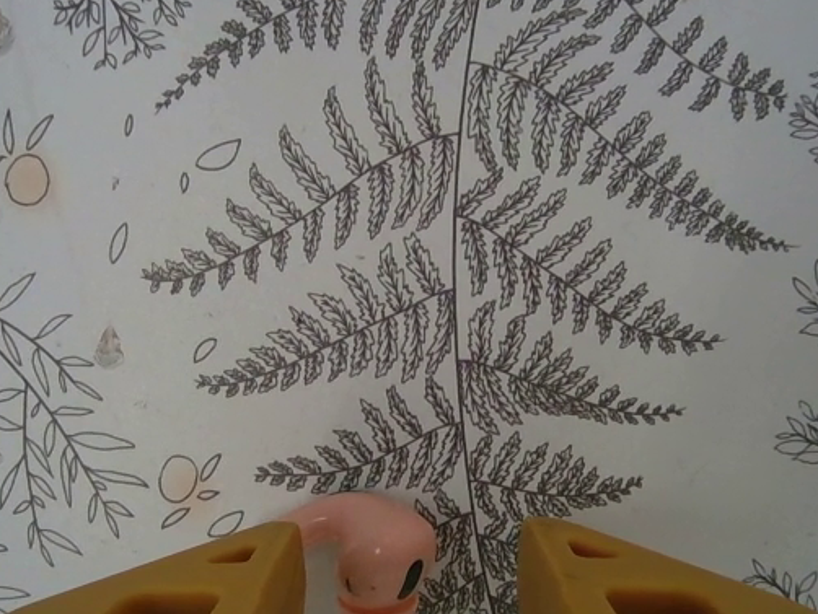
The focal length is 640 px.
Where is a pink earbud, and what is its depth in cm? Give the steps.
Pixel: (385, 539)
Edges: (339, 580), (431, 527)
Size in the image = sqrt((431 - 339)**2 + (580 - 527)**2) = 106 px
Physical size ~ 1.6 cm
Depth = focal length * physical size / size in the image = 640 * 1.6 / 106 = 9.7 cm
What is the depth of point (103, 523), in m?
0.11
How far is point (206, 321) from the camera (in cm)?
10.6
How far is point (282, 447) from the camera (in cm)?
10.6
